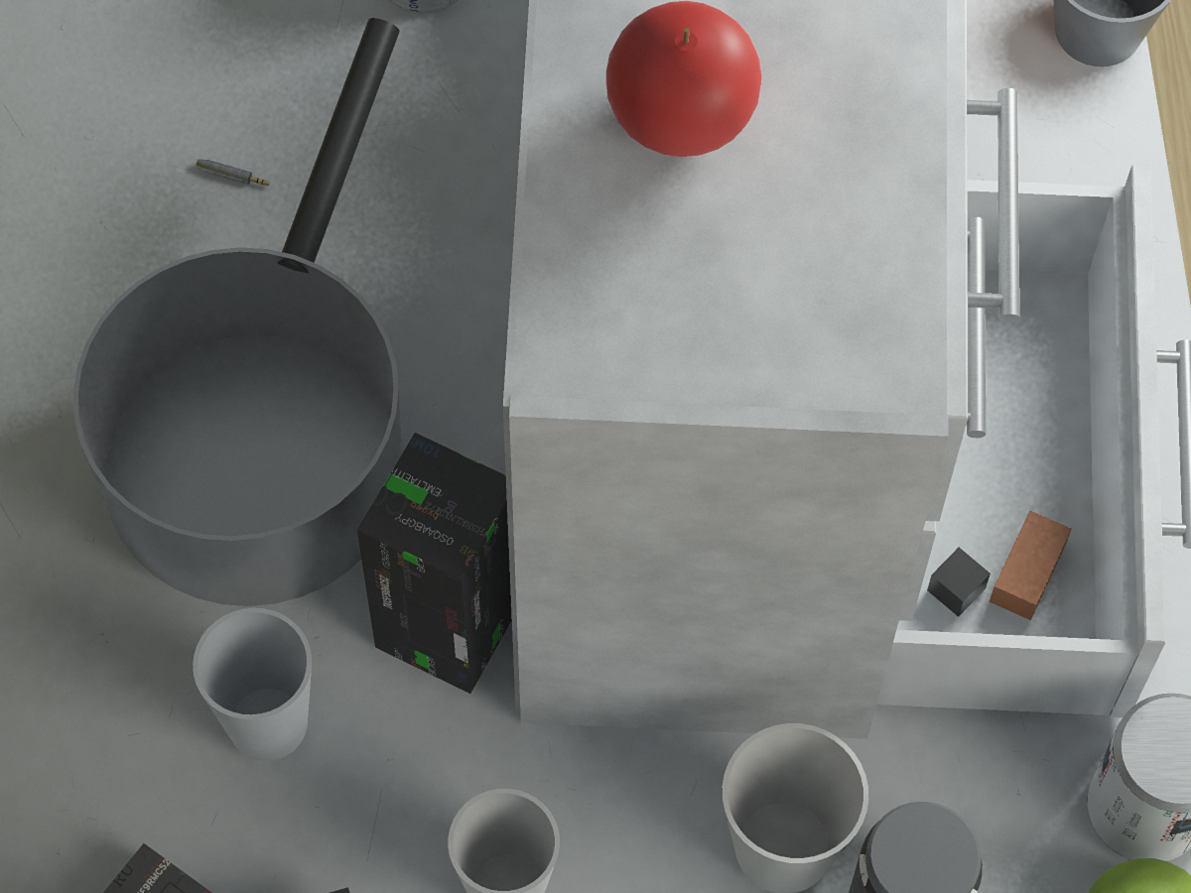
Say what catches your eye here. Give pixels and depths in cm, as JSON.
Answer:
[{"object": "cup", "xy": [504, 842], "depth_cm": 191.2}, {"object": "block", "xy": [1030, 565], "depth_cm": 197.0}]

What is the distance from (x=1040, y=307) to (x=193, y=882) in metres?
0.669

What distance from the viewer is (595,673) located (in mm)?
1880

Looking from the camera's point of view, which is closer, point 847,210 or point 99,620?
point 847,210

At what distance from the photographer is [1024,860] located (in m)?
1.932

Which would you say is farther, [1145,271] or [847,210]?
[1145,271]

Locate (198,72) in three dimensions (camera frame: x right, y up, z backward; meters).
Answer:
(-0.273, 0.257, -2.160)

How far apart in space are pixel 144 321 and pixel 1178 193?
3.991ft

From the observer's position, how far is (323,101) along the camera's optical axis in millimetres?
2152

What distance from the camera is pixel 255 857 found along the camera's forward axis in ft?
6.328

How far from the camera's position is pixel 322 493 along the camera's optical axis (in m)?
2.026

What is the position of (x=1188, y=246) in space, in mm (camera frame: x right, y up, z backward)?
(540, 182, -2861)

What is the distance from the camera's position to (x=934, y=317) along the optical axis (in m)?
1.579

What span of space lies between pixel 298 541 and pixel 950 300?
500mm

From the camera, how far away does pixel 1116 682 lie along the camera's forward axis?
1906mm

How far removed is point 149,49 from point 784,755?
68.5cm

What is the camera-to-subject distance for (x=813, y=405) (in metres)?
1.558

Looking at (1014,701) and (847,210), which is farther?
(1014,701)
